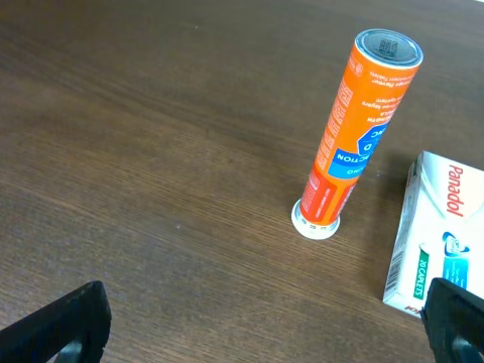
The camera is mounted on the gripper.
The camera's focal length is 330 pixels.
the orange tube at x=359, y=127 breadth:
1.1 inches
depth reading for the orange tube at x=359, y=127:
5.9 inches
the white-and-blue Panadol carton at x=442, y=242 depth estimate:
8.2 inches
